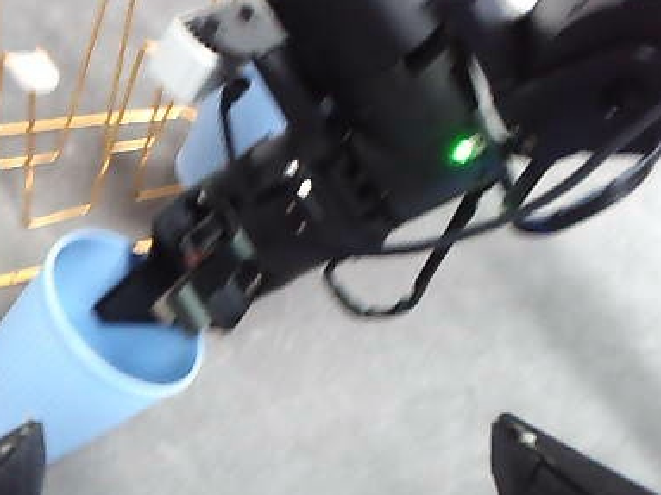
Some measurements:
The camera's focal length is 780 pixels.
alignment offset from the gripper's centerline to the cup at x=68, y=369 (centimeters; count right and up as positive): (-8, -7)
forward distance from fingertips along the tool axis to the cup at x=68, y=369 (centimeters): 17
